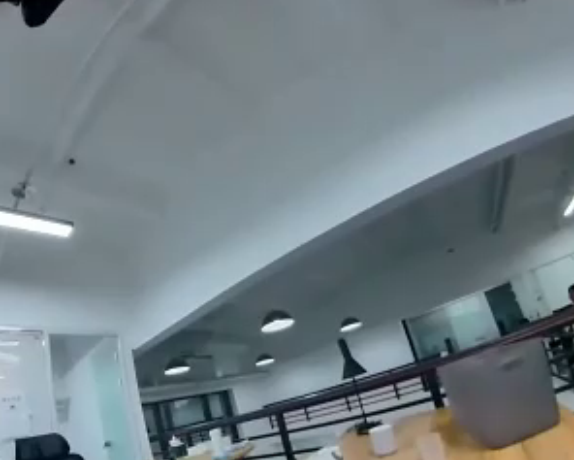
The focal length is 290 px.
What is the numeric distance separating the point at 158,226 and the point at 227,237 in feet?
4.675

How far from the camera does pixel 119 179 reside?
3.219 metres

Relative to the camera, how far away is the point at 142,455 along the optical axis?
2568mm

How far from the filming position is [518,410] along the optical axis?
0.502 metres

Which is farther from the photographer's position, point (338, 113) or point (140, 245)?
point (140, 245)

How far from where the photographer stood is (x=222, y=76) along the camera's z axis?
2.751 meters

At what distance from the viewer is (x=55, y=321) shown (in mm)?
2831

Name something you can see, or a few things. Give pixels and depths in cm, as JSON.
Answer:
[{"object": "basket", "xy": [503, 393], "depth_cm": 53.3}]

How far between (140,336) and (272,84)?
10.758ft

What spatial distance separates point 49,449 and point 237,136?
3.244 meters

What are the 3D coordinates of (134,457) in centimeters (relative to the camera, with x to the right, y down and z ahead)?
(-192.6, 255.8, 257.6)

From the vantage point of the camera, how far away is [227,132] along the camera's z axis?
10.625ft

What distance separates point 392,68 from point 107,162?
9.442 ft

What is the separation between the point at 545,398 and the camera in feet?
1.611

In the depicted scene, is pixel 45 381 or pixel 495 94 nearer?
pixel 495 94

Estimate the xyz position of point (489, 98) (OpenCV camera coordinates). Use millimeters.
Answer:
(1430, -1064, 1947)

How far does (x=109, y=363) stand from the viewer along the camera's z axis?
3.317 m
